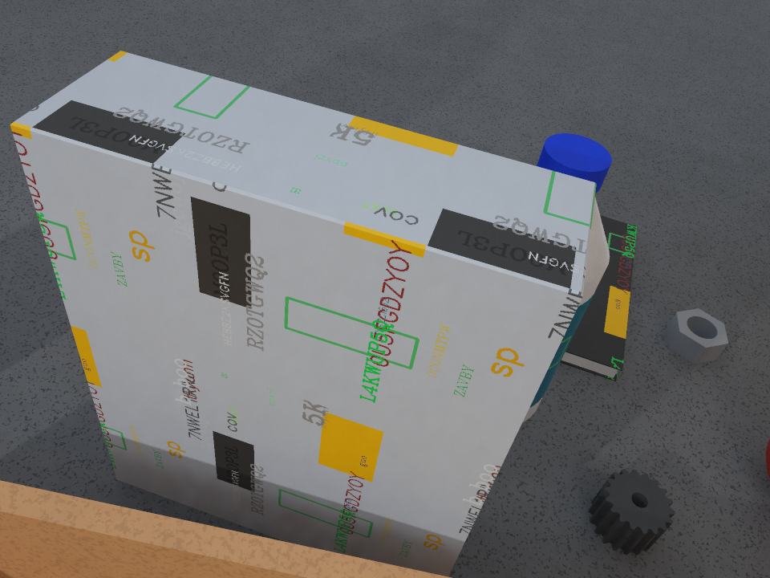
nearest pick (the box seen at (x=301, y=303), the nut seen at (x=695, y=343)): The box.
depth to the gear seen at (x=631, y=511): 0.32 metres.
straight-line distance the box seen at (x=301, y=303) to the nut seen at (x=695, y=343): 0.32 metres.
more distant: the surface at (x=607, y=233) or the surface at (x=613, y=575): The surface at (x=607, y=233).
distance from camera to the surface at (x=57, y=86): 0.58 metres.
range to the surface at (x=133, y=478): 0.32 metres.
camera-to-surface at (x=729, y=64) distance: 0.81 metres.
